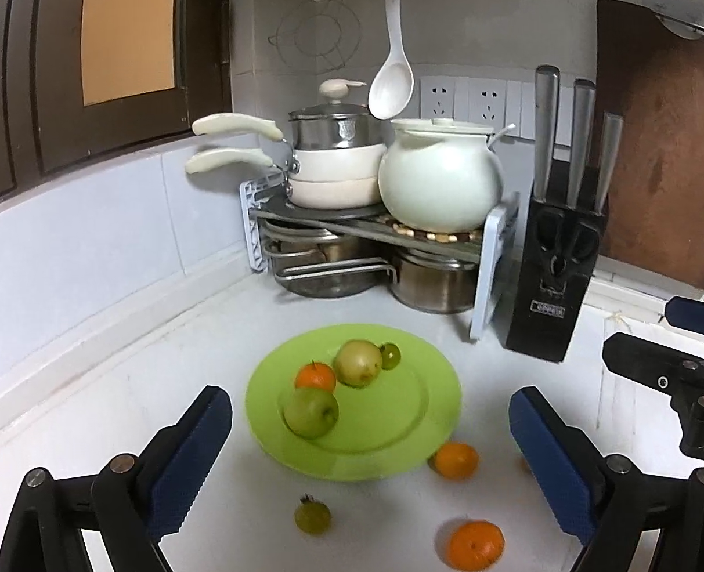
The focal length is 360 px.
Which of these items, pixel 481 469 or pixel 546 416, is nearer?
pixel 546 416

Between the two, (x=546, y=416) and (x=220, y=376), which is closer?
(x=546, y=416)

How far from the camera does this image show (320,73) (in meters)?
0.520

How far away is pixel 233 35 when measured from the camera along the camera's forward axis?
0.498 meters

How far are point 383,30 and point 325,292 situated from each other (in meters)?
0.425

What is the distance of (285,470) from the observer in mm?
289

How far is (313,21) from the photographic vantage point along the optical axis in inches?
18.54

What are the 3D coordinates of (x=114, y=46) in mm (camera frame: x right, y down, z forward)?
(-370, -365, 362)

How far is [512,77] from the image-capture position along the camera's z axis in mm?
433

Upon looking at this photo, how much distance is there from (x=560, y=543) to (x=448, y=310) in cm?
34.7

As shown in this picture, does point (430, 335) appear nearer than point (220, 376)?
No

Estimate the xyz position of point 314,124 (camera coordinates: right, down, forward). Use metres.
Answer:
(-0.055, -0.228, 0.468)

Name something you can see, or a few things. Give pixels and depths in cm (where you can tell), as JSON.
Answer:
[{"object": "green plate", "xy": [415, 418], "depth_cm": 32.9}, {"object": "yellow-green apple", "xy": [357, 362], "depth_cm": 35.8}, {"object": "wooden cutting board", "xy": [670, 140]}, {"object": "green apple", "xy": [311, 412], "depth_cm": 29.9}, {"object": "small green fruit", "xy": [390, 354], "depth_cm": 39.1}, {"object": "white ladle", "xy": [392, 76], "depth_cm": 44.1}]

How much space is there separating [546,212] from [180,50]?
1.966 ft

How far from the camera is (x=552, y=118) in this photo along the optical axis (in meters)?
0.255

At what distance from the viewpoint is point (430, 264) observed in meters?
0.456

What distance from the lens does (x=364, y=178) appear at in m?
0.480

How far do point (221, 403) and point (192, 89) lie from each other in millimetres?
589
